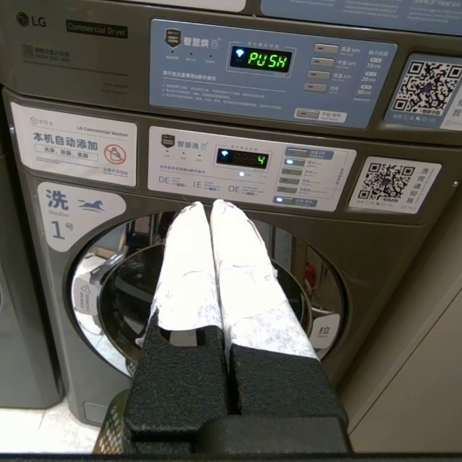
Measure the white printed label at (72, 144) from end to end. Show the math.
Real size ≈ 18.5 cm
Opposite edges: (16, 135), (136, 155)
Size in pixels = √((136 − 16)² + (155 − 135)²) = 122 px
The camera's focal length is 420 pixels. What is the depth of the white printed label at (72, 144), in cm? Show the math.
Distance from the camera = focal length × real size ÷ size in pixels = 420 × 18.5 ÷ 122 = 63.7 cm
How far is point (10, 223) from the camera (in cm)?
79.3
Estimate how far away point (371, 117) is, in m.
0.524
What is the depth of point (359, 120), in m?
0.526
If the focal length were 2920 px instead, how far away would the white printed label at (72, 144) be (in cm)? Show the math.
Distance from the camera = focal length × real size ÷ size in pixels = 2920 × 18.5 ÷ 122 = 442.8 cm
